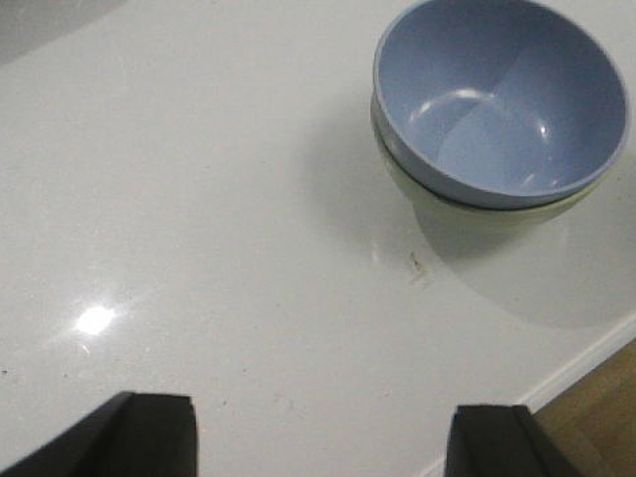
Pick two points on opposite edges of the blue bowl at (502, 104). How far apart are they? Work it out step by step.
Physical size: about 13.3 cm
Opposite edges: (372, 104), (627, 104)
Size in pixels = 627 - 372 = 255 px
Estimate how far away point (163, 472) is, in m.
0.093
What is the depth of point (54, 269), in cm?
38.8
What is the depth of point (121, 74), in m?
0.450
